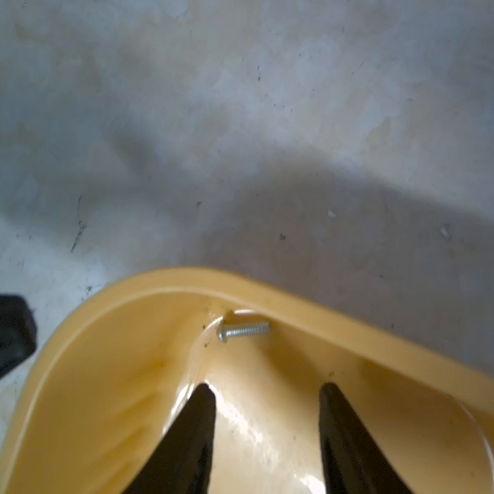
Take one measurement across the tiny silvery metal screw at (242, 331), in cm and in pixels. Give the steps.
Actual size ≈ 2.4 cm
Opposite edges: (217, 333), (269, 330)
Size in the image = √((269 − 217)² + (333 − 330)²) = 52 px
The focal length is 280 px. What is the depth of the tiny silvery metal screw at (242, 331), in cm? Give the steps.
Distance = focal length × actual size ÷ size in the image = 280 × 2.4 ÷ 52 = 12.9 cm
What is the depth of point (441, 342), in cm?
11.0
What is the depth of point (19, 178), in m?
0.160
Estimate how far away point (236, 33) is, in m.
0.137
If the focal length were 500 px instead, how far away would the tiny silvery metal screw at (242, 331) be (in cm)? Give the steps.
Distance = focal length × actual size ÷ size in the image = 500 × 2.4 ÷ 52 = 23.1 cm
